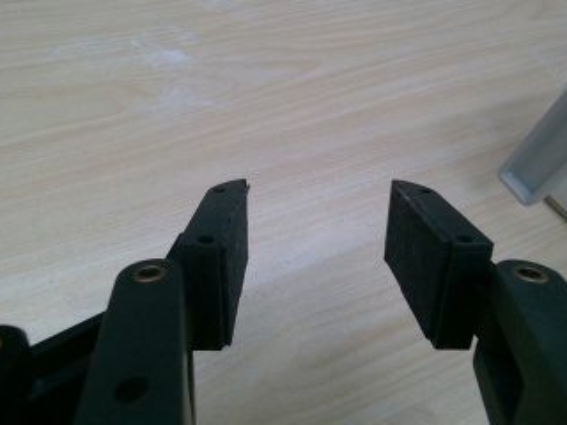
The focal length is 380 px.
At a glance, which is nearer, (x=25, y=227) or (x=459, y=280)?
(x=459, y=280)

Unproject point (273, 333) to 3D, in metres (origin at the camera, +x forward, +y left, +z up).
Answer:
(0.147, 0.004, -0.046)

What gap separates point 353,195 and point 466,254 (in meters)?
0.114

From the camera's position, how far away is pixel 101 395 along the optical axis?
4.9 cm

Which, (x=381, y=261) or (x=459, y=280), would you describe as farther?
(x=381, y=261)

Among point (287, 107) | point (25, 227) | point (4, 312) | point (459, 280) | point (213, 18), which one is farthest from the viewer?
point (213, 18)

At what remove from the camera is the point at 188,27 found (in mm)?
264

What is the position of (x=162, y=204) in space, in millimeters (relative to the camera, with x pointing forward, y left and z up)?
(178, 56, 4)

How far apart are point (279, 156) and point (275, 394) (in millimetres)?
114

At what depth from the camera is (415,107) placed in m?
0.232

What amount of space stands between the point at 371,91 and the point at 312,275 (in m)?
0.134

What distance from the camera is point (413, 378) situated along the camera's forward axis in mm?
141

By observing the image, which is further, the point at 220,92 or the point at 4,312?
the point at 220,92

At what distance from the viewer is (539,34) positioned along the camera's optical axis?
0.297m

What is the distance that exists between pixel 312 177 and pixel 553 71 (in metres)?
0.211

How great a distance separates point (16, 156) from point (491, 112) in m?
0.266

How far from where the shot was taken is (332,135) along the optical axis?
8.37 inches

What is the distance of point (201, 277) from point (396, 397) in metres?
0.096

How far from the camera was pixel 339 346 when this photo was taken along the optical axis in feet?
0.479

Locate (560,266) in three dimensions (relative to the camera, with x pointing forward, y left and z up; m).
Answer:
(0.173, -0.129, -0.025)

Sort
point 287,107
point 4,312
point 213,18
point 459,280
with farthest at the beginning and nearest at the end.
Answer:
point 213,18 → point 287,107 → point 4,312 → point 459,280

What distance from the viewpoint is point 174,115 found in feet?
0.695

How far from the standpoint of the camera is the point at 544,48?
0.285m
